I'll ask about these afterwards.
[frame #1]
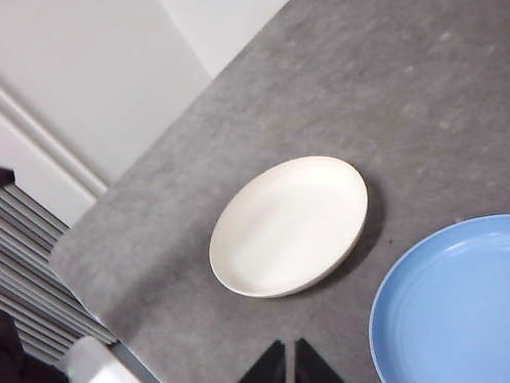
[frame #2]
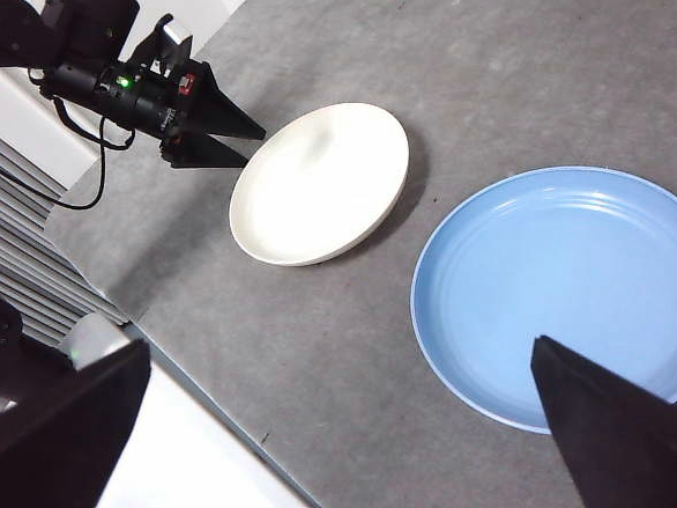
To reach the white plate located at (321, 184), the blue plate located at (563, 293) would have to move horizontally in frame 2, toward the left.
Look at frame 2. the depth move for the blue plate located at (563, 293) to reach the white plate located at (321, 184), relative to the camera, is farther
